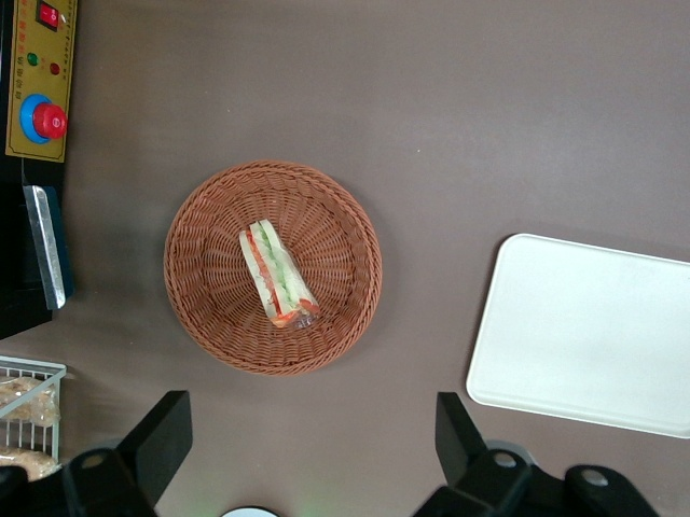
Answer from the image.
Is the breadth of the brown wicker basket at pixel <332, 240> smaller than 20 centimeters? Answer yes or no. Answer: No.
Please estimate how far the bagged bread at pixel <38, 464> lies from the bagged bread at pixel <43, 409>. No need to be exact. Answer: 9 centimeters.
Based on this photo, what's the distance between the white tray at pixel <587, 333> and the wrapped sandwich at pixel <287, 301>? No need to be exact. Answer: 44 centimeters.
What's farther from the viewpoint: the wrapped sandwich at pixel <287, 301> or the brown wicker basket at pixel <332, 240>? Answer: The brown wicker basket.
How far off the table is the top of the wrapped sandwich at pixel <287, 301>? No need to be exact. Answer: 12 centimeters.
